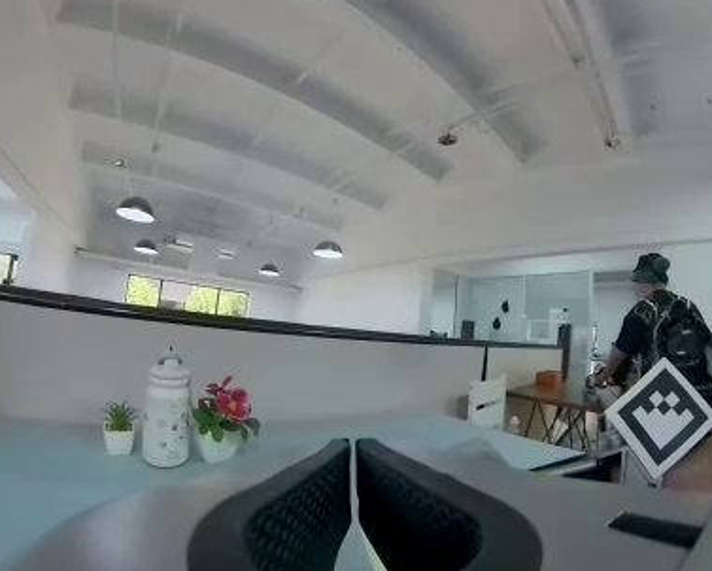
Behind pixel (514, 133), at a greater camera distance, sits pixel (204, 207), by 2.10 metres.
Compared with pixel (420, 352), pixel (571, 237) is farther from the lens by 2.08 metres.
Relative to the camera, pixel (382, 95) sits at a depth of 3.07 metres.
The depth at pixel (531, 346) is 1.79 metres.
